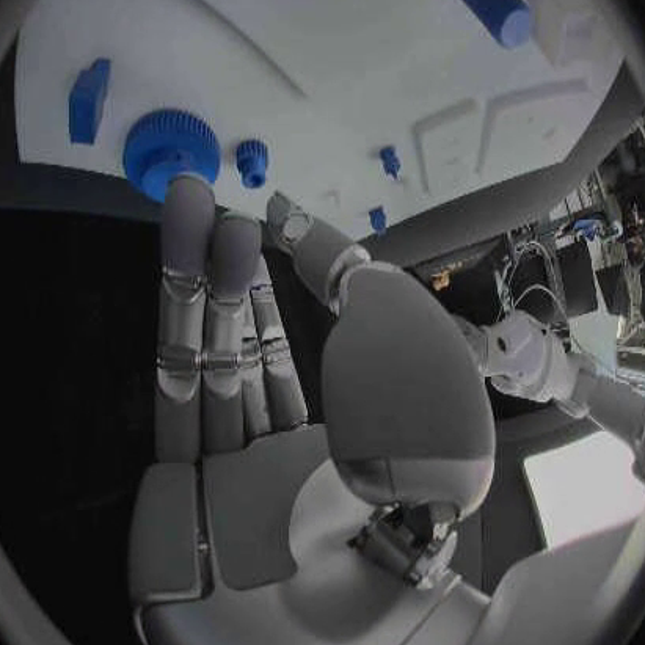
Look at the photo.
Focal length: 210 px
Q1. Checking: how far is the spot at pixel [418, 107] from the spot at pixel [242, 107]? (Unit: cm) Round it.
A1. 11

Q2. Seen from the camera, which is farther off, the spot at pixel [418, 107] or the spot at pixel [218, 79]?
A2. spot at pixel [418, 107]

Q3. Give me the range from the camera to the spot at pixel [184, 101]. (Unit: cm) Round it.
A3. 7

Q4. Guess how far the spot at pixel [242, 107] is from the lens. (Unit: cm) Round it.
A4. 9

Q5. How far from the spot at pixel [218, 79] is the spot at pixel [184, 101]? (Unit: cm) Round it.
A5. 2

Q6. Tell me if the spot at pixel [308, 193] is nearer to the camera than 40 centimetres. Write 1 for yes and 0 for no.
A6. 1

